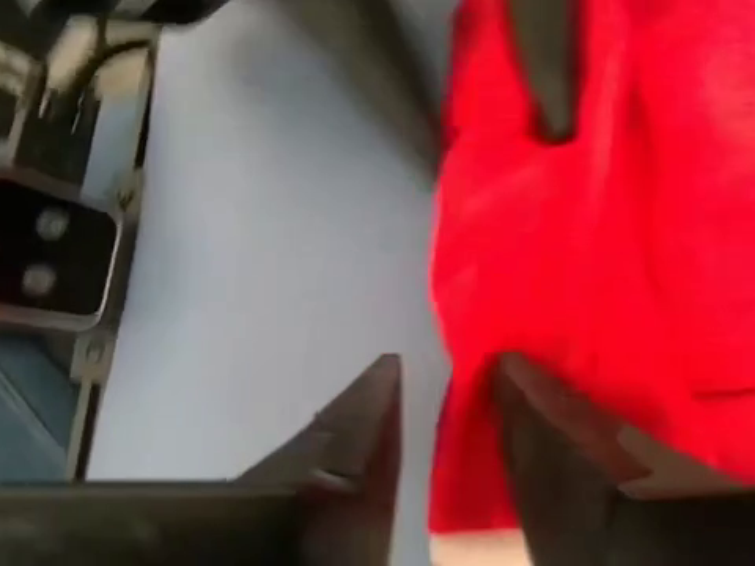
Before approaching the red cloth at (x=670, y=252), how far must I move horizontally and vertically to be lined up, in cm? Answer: right by 4.6 cm, up by 2.4 cm
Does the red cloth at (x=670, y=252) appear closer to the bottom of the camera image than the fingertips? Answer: no
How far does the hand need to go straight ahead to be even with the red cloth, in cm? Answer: ~0.7 cm
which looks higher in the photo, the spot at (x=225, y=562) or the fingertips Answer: the fingertips
